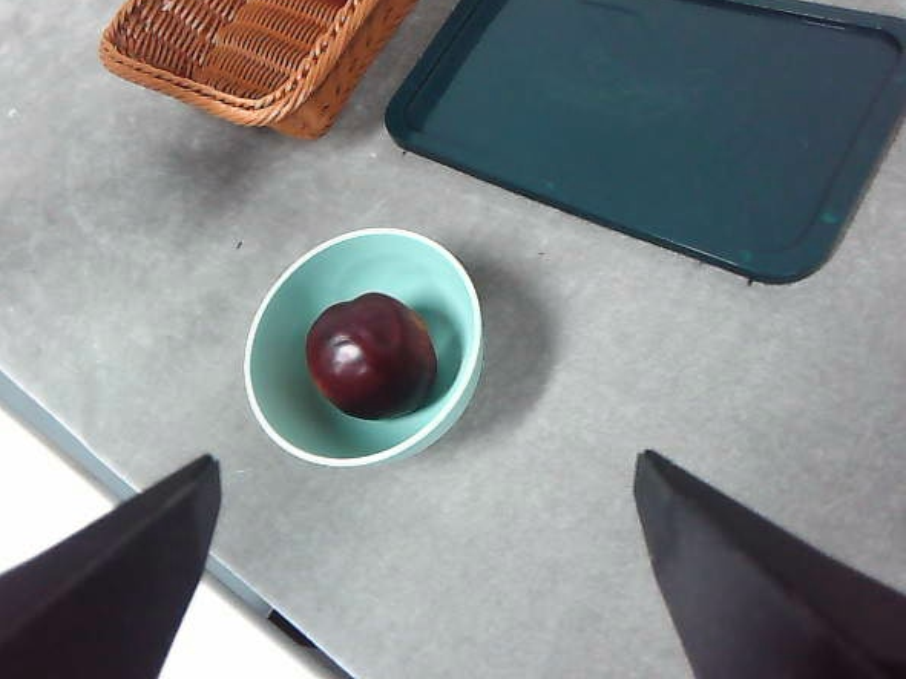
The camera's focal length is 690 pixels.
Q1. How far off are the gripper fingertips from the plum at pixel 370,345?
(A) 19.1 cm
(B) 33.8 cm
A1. A

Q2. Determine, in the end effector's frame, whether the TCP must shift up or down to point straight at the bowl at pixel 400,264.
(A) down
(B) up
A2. A

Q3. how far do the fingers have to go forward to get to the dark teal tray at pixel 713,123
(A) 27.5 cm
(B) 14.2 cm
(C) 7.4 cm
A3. A

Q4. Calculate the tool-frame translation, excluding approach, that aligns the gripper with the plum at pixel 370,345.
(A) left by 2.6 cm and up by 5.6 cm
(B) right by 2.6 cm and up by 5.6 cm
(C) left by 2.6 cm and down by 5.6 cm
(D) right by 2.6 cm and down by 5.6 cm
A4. C

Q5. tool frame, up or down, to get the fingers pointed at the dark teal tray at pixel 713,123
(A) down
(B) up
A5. B

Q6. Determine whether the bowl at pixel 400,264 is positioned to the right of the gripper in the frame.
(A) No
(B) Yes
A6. A

